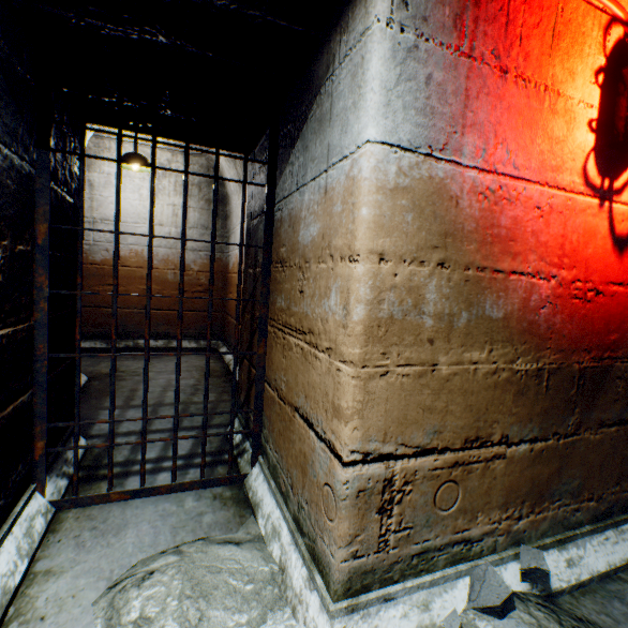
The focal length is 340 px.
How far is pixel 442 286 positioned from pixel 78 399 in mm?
1712

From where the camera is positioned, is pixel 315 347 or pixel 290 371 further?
pixel 290 371

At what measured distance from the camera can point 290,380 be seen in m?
1.56

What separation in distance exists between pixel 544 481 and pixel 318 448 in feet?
3.23

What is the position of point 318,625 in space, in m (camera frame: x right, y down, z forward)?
(0.01, 0.98, 1.11)

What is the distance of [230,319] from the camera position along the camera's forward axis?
16.5 ft

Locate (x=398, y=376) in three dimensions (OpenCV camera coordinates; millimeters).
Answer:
(270, 201, 1117)

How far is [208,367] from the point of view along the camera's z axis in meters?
1.86

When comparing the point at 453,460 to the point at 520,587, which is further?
the point at 520,587

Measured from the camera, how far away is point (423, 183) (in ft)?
3.54

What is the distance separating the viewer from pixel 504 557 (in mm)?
1378

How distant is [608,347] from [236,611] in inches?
71.6

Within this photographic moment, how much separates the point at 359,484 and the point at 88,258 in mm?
5354

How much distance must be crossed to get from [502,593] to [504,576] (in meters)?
0.18

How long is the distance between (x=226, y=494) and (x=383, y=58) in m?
2.07

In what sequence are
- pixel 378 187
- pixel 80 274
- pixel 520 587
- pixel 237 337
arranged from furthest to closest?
pixel 237 337 → pixel 80 274 → pixel 520 587 → pixel 378 187

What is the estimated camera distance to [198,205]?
17.8 feet

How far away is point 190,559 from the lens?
1.32 metres

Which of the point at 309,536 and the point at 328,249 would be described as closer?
the point at 328,249

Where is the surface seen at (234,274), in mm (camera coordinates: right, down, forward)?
(-1154, -569, 4902)

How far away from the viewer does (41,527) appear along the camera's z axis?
4.85 feet

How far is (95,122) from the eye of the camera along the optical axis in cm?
215

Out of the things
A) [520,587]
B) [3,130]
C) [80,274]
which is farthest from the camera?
[80,274]
